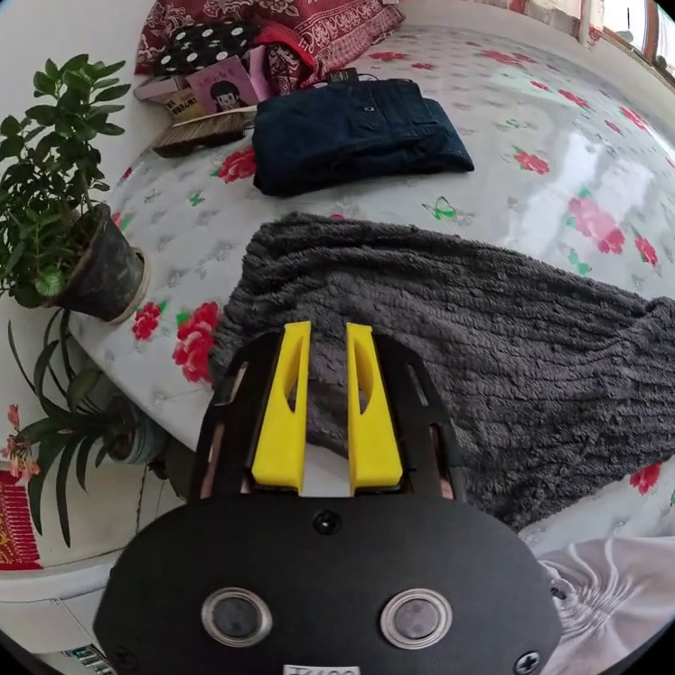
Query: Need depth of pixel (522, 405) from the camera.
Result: 7.9 inches
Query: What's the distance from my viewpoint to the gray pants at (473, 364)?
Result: 8.7 inches
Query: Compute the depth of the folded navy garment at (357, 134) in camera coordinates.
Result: 11.6 inches
